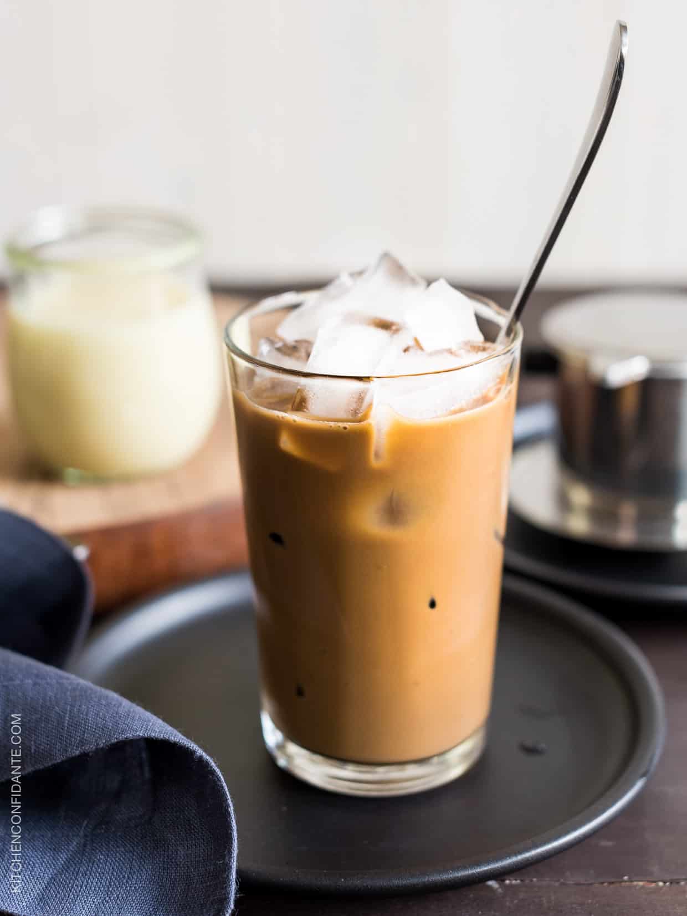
From the camera, how far is the iced coffee drink at x=374, y=522 (inches)? No need to be exact. Just the number. 19
Ignore everything else; how wide is the iced coffee drink at x=374, y=522 (inches)? No need to be exact. Just the number. 3
The iced coffee drink at x=374, y=522 and the black round tray at x=427, y=834: which is the larger item? black round tray
Estimate the camera's range to the black round tray at x=427, y=834. Answer in inches. No need to be exact. Just the number. 19
